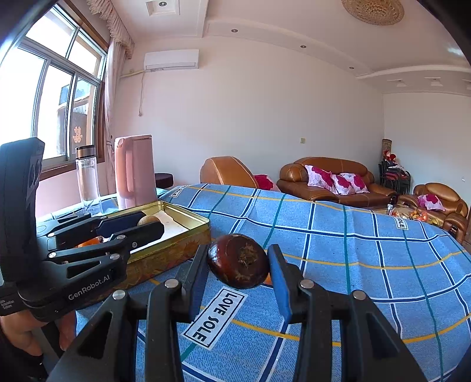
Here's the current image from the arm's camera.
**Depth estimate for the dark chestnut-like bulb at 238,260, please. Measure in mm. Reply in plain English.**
Looking through the camera, the dark chestnut-like bulb at 238,260 is about 102 mm away.

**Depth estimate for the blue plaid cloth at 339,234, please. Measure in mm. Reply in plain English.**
Looking through the camera, the blue plaid cloth at 339,234 is about 321 mm away.

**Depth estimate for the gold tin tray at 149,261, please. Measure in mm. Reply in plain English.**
Looking through the camera, the gold tin tray at 149,261 is about 227 mm away.

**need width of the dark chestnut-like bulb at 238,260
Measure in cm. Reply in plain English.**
Edge to edge, the dark chestnut-like bulb at 238,260 spans 3.9 cm.

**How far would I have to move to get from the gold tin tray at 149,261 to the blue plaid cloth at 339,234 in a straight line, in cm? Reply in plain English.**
Straight-line distance, the gold tin tray at 149,261 to the blue plaid cloth at 339,234: 34.5 cm.

